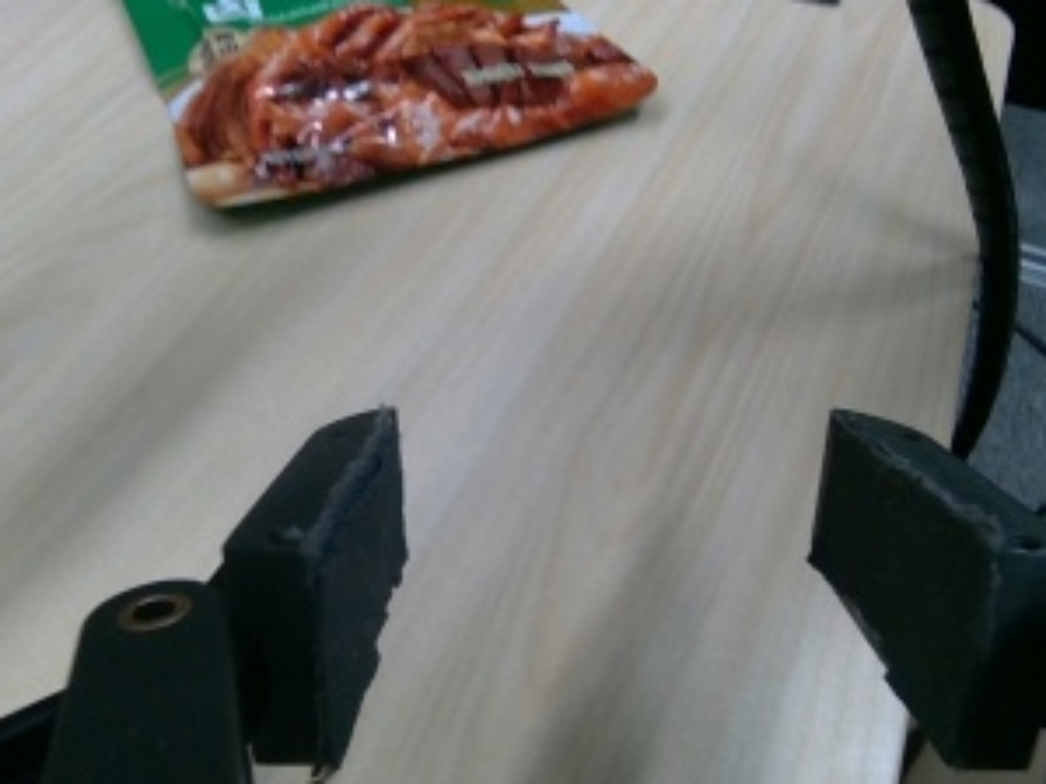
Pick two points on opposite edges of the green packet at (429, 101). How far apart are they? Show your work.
True span ≈ 16.7 cm
Endpoints: (166, 101), (638, 101)
Span in the image = 638 − 166 = 472 px
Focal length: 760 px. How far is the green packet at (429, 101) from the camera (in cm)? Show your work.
Distance from the camera = focal length × true span / span in the image = 760 × 16.7 / 472 = 26.9 cm
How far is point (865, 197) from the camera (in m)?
0.25
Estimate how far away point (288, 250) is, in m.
0.23
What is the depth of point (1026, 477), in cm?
95.7
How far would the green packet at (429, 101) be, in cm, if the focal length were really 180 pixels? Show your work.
Distance from the camera = focal length × true span / span in the image = 180 × 16.7 / 472 = 6.4 cm
